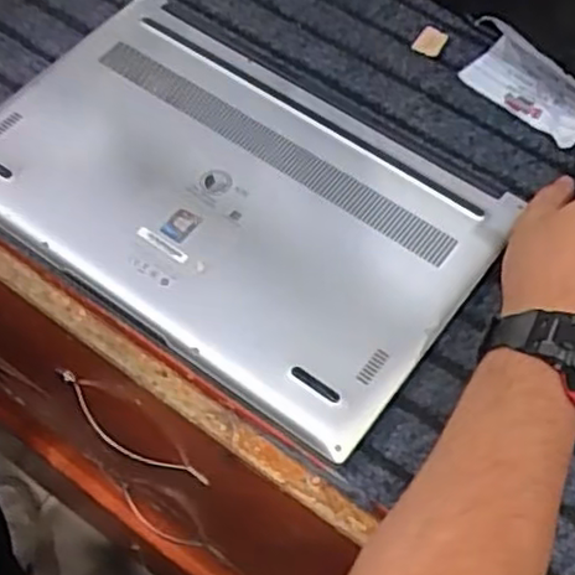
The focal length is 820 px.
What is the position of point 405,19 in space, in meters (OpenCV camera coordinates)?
(0.091, -0.205, 0.639)

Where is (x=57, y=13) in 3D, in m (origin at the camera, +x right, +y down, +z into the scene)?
(-0.170, -0.203, 0.622)

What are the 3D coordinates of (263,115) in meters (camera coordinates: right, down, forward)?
(-0.016, -0.114, 0.553)

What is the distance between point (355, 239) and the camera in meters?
0.502

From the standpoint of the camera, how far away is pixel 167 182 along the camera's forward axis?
52.1 cm

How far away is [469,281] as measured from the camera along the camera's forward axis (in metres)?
0.492

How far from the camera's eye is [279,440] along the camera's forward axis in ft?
1.491

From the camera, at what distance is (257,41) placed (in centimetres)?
61.7

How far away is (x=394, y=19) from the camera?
2.087 ft

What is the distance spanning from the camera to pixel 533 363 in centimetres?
41.0

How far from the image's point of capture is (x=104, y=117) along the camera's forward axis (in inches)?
21.47

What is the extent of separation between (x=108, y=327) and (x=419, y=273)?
0.614 ft

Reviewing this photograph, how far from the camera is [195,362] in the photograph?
46.7 cm

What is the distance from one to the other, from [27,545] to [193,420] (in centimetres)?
78.2

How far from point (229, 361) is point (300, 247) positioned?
0.085 m

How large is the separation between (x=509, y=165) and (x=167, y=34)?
25.4 cm

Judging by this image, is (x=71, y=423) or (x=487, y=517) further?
(x=71, y=423)

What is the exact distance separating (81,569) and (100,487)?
35.5 cm

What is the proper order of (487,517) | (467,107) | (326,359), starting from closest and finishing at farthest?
(487,517) < (326,359) < (467,107)

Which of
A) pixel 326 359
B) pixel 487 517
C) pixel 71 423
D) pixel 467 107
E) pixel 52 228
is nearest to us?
pixel 487 517

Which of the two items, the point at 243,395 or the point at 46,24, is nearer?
the point at 243,395

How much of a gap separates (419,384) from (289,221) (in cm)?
12.8

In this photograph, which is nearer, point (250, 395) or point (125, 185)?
point (250, 395)
